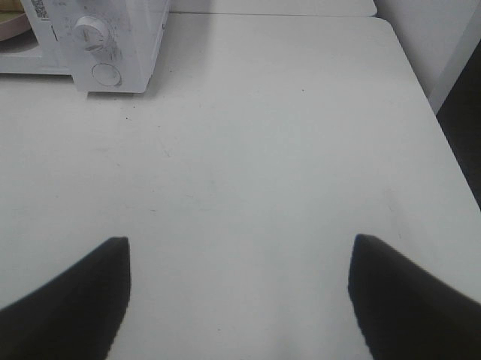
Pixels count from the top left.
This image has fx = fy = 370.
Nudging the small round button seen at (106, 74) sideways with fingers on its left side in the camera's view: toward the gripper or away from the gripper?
Toward the gripper.

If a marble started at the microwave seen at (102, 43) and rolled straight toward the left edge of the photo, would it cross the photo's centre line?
No.

